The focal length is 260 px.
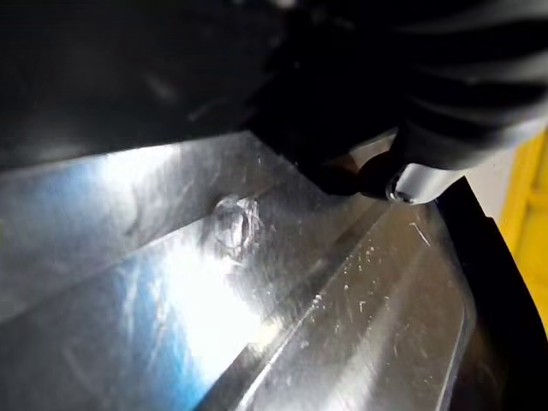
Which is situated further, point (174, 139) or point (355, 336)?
point (355, 336)

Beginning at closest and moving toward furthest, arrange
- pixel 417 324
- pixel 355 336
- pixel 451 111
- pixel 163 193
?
pixel 451 111 < pixel 163 193 < pixel 355 336 < pixel 417 324

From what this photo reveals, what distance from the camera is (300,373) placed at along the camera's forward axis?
0.264 feet

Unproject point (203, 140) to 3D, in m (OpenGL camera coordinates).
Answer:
(-0.023, 0.021, -0.075)

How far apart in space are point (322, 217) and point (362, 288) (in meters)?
0.03

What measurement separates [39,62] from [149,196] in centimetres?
3.1

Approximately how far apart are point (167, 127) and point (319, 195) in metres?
0.05

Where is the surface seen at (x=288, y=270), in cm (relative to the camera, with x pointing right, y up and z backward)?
(0.2, -1.7, -7.7)

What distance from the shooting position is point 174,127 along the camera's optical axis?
6.6 cm

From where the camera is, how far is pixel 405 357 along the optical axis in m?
0.11

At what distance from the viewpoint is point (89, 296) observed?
0.04m

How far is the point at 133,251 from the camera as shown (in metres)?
0.05

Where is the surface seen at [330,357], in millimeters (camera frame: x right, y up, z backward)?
(16, -47, -84)

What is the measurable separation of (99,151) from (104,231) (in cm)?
1.6

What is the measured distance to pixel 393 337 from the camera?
0.10 m

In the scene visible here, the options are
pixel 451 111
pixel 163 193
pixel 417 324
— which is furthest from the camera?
pixel 417 324

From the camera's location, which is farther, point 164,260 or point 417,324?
point 417,324

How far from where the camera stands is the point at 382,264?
0.347 ft

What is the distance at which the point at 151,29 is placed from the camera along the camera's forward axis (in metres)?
0.04

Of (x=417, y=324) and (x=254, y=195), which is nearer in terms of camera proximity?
(x=254, y=195)

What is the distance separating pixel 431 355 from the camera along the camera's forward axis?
0.396 feet

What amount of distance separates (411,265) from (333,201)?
55mm

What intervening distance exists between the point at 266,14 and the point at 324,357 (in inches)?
3.83
